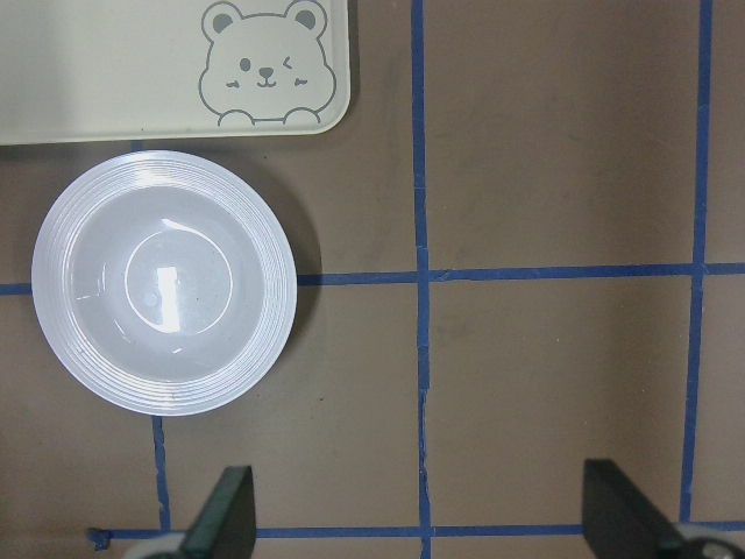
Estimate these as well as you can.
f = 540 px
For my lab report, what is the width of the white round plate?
0.220 m
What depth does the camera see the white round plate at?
0.474 m
